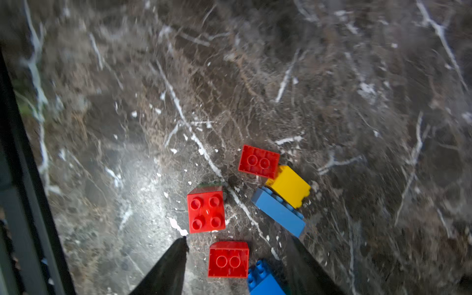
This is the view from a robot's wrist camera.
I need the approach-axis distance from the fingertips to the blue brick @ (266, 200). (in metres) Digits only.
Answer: 0.090
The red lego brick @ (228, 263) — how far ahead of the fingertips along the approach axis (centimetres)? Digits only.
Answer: 6.0
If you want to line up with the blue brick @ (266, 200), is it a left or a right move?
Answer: right
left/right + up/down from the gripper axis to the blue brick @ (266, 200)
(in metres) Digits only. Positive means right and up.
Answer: [+0.038, -0.048]
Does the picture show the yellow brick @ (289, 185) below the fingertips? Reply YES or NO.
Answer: NO
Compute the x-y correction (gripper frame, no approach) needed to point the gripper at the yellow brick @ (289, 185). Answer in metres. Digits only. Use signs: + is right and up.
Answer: [+0.066, -0.036]
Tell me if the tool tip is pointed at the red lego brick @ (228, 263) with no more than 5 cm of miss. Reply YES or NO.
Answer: NO
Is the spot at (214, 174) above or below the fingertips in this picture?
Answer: above
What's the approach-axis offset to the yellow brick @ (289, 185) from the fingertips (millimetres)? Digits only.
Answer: 99
